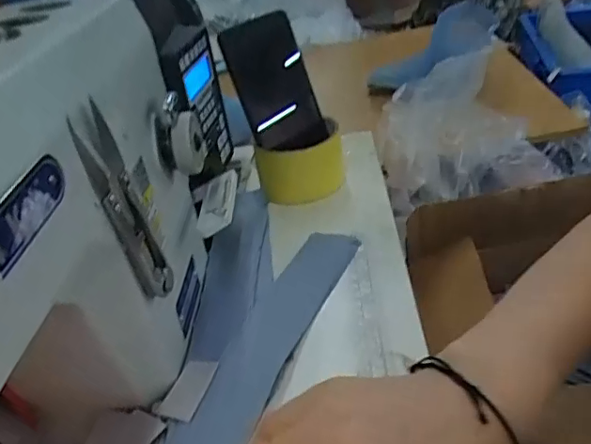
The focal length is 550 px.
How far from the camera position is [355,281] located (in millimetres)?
425

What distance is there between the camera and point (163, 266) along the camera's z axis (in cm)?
31.6

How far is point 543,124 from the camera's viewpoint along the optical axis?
2.260 feet

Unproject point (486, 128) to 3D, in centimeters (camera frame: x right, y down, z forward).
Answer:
(20.8, -10.2, 60.5)

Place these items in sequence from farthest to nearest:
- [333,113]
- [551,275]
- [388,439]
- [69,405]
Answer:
1. [333,113]
2. [69,405]
3. [551,275]
4. [388,439]

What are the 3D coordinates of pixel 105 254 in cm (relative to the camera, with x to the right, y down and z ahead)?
(-9.3, 1.6, 27.1)

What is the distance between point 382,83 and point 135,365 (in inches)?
21.36

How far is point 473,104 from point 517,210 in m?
0.217

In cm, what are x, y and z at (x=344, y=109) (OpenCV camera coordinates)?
(8.5, -19.7, 97.0)

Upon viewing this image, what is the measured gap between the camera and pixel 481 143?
59.2cm

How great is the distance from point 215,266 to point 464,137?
31.0 centimetres

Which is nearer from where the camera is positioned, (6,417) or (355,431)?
(355,431)

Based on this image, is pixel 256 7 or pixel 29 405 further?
pixel 256 7

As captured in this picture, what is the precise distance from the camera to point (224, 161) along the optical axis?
45.9 centimetres

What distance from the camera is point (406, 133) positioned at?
57.5 centimetres

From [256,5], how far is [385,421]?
0.990 metres

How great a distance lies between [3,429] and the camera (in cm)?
31.2

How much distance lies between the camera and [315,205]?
51.7cm

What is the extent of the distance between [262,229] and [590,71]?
670mm

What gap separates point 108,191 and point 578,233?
27.1cm

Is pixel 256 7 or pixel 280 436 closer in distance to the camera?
pixel 280 436

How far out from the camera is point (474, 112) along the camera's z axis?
622 millimetres

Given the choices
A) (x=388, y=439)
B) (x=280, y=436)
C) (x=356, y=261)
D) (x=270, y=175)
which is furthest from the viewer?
(x=270, y=175)
